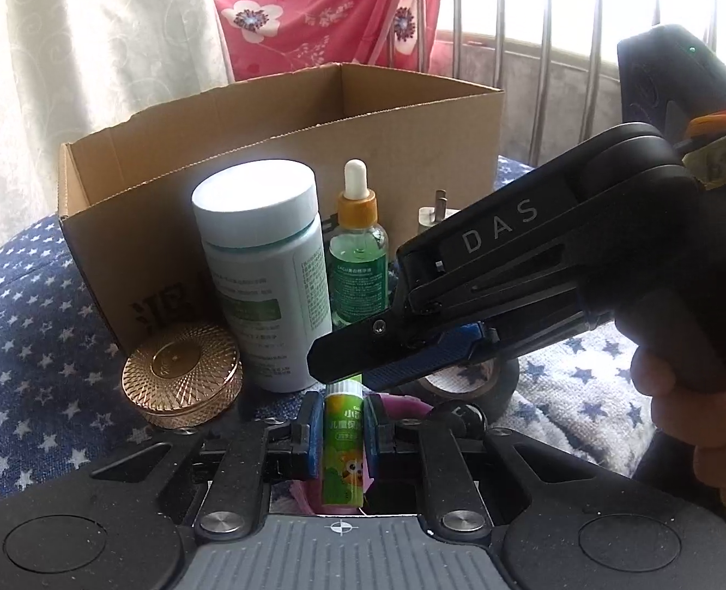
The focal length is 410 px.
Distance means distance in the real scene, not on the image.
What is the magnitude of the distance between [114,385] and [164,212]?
0.370 feet

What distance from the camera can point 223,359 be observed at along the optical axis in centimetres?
16.6

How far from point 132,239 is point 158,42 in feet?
3.318

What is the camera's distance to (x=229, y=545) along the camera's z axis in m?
0.052

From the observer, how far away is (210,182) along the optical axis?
0.159 m

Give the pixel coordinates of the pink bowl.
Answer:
(399, 404)

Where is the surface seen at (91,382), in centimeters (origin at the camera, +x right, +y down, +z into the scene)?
(-16.2, 5.2, 20.3)

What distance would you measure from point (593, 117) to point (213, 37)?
3.421 feet

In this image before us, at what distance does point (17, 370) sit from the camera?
0.205m

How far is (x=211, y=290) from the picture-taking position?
200mm

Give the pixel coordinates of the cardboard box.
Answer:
(281, 128)

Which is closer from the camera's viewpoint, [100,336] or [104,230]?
[104,230]

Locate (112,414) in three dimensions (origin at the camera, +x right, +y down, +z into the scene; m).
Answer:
(-0.136, 0.065, 0.186)

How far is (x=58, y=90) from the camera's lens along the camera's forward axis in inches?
23.76

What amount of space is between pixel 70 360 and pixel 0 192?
413 mm

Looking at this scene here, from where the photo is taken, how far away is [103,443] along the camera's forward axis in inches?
6.70

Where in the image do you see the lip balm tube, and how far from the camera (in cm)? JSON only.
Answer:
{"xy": [342, 442], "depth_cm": 11.9}

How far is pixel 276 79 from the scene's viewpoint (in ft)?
1.197

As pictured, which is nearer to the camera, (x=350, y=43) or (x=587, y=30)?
(x=587, y=30)

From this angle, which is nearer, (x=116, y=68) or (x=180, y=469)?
(x=180, y=469)
